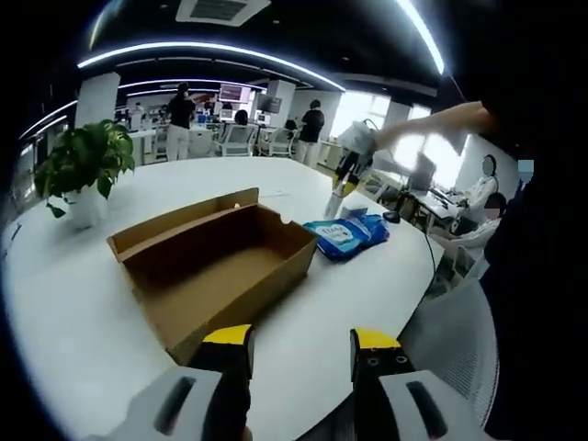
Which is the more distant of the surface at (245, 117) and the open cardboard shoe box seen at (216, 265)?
the surface at (245, 117)
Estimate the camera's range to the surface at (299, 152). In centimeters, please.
328.5 cm
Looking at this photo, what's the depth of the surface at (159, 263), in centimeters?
23.9 cm
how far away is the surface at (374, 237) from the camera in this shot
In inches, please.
21.2 in
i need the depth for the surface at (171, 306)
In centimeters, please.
23.7 cm
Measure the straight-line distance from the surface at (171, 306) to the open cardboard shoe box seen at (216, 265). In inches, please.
4.8 in
